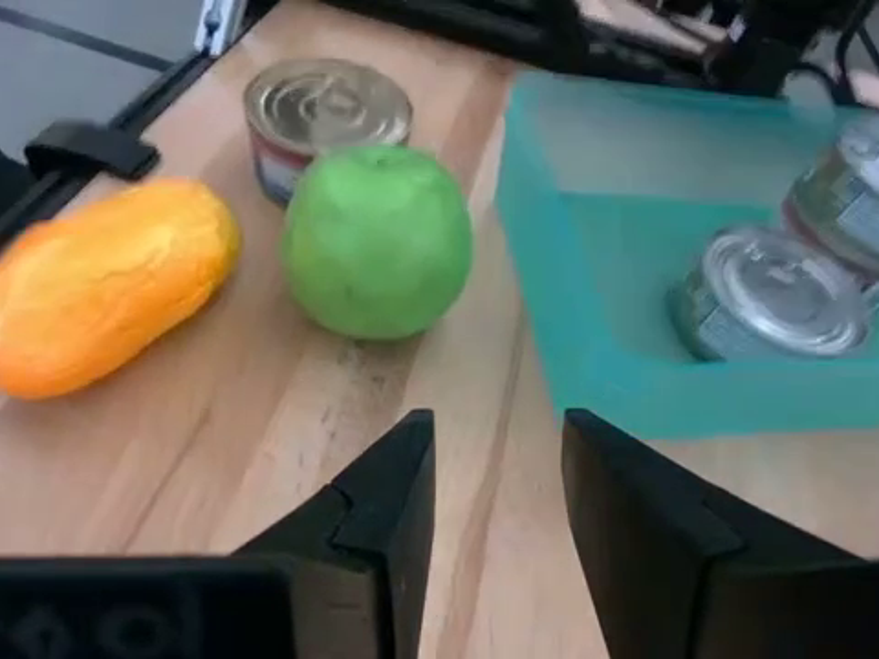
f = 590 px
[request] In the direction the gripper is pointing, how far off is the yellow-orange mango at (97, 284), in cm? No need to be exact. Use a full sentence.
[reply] The forward distance from the fingertips along the gripper's axis to the yellow-orange mango at (97, 284) is 10 centimetres.
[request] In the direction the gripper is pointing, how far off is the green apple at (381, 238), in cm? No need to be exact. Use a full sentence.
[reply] The forward distance from the fingertips along the gripper's axis to the green apple at (381, 238) is 12 centimetres.
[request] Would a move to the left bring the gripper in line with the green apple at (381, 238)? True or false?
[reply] True.
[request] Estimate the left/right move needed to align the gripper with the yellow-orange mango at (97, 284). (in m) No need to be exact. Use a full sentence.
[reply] Centering the tool tip on the yellow-orange mango at (97, 284) calls for a sideways translation of 0.13 metres to the left.
